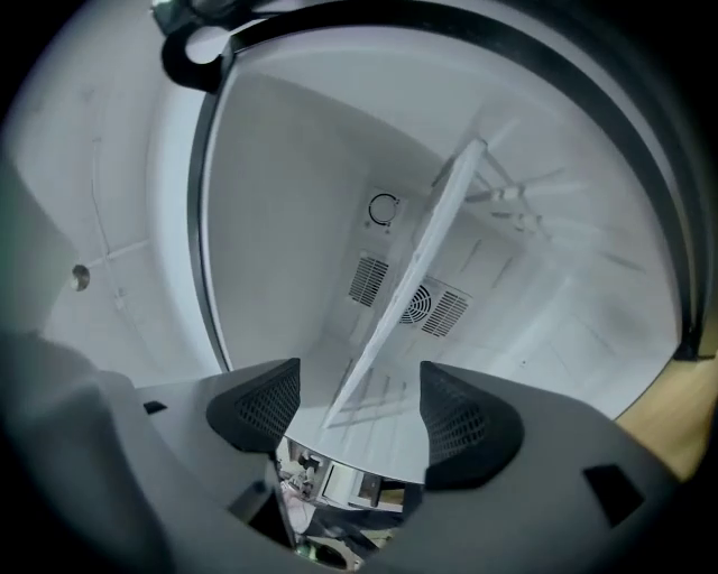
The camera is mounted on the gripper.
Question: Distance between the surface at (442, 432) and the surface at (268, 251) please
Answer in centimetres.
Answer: 16.5 centimetres

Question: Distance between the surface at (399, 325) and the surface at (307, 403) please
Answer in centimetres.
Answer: 20.7 centimetres

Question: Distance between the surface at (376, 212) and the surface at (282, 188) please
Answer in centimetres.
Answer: 14.8 centimetres

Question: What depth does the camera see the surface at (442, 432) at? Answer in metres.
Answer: 0.063 metres

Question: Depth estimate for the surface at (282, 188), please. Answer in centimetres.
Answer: 11.0 centimetres

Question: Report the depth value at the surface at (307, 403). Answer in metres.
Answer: 0.243 metres

